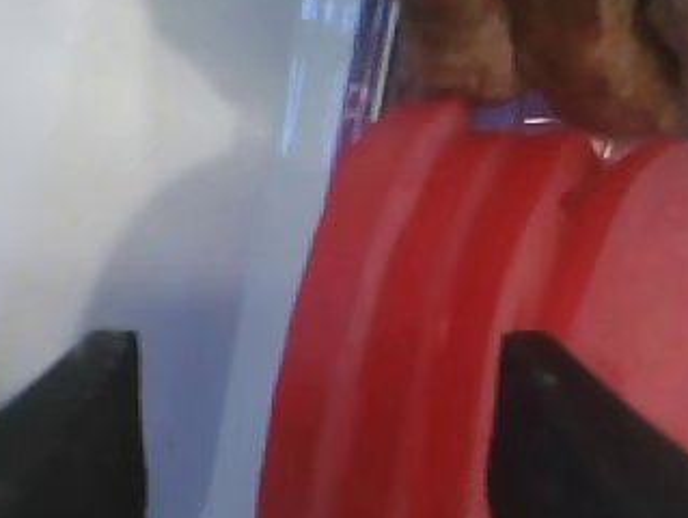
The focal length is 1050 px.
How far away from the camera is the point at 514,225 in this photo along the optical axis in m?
0.152

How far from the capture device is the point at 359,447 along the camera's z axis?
13.9 cm

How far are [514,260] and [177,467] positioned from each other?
0.299 feet

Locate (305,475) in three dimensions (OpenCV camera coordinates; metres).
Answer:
(-0.005, 0.027, 0.131)

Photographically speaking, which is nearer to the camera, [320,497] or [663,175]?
[320,497]

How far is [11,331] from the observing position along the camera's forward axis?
0.198 m

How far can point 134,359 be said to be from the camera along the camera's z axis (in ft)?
0.375

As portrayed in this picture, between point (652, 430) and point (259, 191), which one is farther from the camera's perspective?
point (259, 191)

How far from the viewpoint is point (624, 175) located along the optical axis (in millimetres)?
172

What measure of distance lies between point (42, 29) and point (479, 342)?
0.101 meters

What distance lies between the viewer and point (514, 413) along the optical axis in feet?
0.367

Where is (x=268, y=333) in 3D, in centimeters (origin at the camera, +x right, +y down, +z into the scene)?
(-1.5, 1.5, 20.7)

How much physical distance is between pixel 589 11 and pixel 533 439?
6.7 cm

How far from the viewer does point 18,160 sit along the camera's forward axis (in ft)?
0.634

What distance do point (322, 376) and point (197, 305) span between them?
0.078 m

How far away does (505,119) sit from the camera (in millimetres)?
168

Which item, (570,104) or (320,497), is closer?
(320,497)

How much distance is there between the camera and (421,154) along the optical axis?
14.2 cm

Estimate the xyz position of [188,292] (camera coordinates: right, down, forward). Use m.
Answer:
(-0.030, 0.006, 0.203)

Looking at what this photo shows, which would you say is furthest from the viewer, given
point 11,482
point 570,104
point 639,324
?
point 639,324

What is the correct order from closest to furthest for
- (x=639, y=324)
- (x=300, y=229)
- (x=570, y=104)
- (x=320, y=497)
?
1. (x=320, y=497)
2. (x=570, y=104)
3. (x=639, y=324)
4. (x=300, y=229)

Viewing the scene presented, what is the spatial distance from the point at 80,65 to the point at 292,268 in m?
0.055
